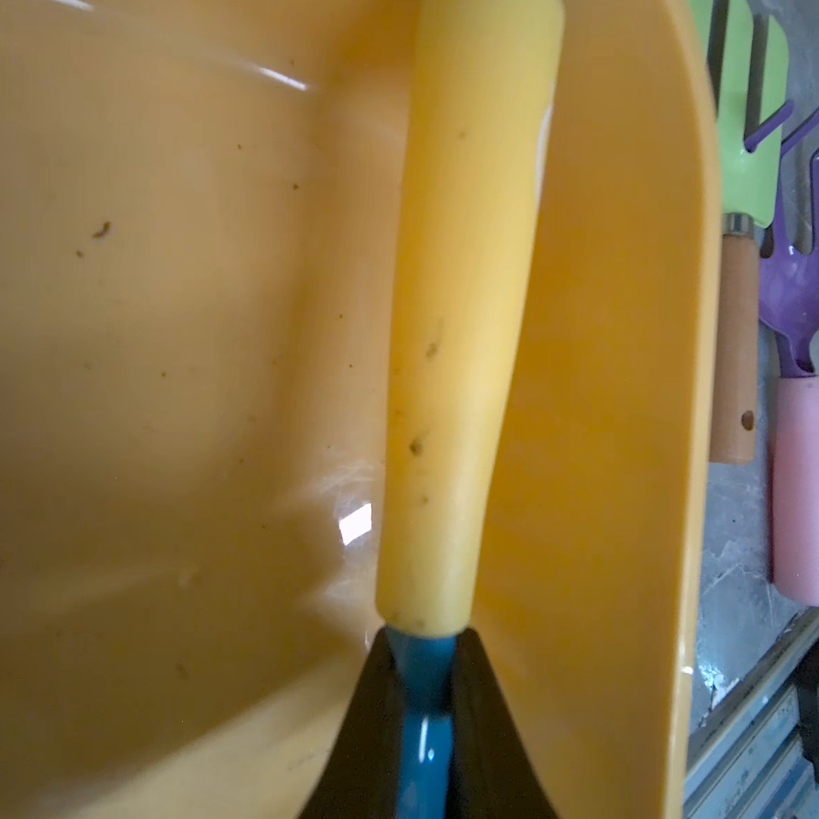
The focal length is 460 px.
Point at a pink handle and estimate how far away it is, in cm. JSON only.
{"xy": [804, 515], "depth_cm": 21.9}
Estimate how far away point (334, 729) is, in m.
0.124
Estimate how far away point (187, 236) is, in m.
0.098
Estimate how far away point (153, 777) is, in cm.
10.3
